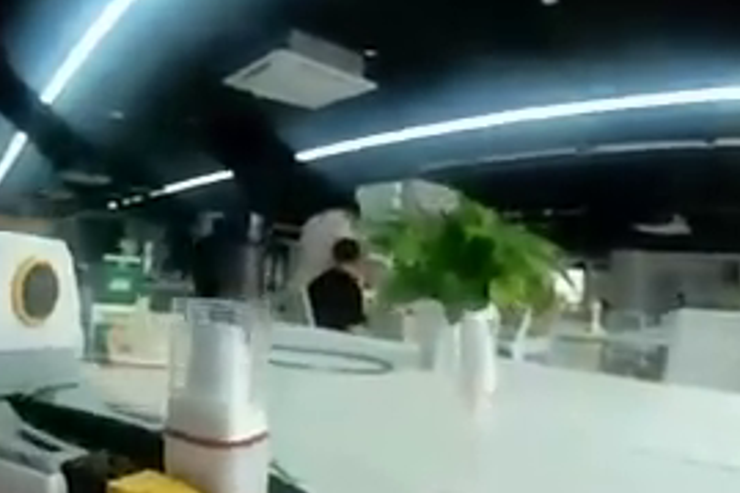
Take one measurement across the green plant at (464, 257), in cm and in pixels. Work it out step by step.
Actual size ≈ 30.1 cm
Endpoints: (388, 265), (555, 249)
Size in the image = √((555 − 388)² + (265 − 249)²) = 168 px
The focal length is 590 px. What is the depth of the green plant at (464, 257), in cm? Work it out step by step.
Depth = focal length × actual size / size in the image = 590 × 30.1 / 168 = 105.7 cm
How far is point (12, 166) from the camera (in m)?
4.667
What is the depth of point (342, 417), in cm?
61.2
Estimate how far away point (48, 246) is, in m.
0.203
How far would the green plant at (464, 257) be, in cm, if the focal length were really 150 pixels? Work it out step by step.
Depth = focal length × actual size / size in the image = 150 × 30.1 / 168 = 26.9 cm
